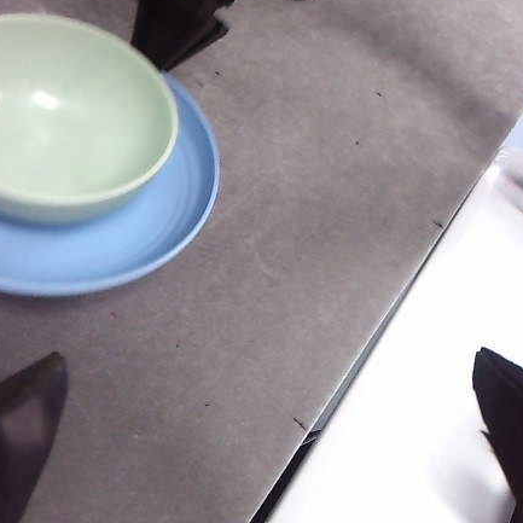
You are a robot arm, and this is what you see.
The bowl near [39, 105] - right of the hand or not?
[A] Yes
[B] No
B
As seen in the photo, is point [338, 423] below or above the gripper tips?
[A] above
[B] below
B
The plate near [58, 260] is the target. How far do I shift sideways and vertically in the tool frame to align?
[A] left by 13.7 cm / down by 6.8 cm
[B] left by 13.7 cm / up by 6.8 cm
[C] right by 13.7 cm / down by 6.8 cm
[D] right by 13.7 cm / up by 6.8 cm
A
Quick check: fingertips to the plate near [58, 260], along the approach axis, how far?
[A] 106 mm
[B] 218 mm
B
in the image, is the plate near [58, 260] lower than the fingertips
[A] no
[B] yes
A
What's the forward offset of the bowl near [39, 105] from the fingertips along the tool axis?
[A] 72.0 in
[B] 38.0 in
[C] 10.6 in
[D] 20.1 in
C
